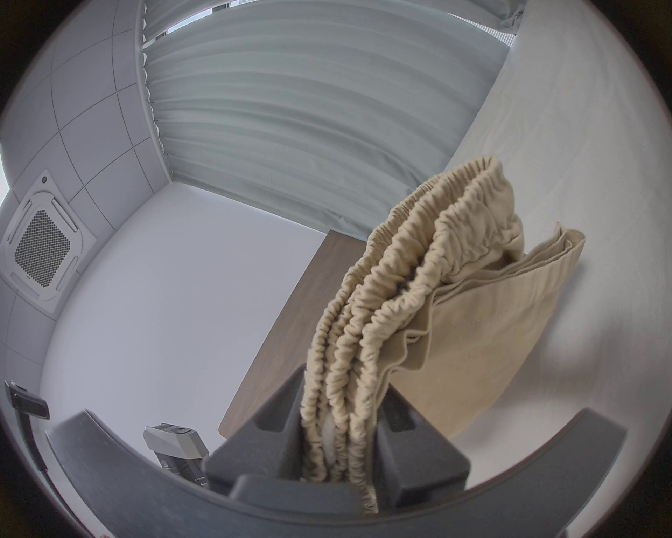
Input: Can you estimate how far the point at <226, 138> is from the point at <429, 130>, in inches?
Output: around 52.6 inches
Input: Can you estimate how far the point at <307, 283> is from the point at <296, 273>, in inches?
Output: around 5.6 inches
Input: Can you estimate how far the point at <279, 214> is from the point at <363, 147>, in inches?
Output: around 33.8 inches
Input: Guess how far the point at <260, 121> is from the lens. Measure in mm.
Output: around 877 millimetres
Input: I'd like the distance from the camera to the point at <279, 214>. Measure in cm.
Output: around 143.4 centimetres
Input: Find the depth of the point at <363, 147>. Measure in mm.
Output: around 886 millimetres
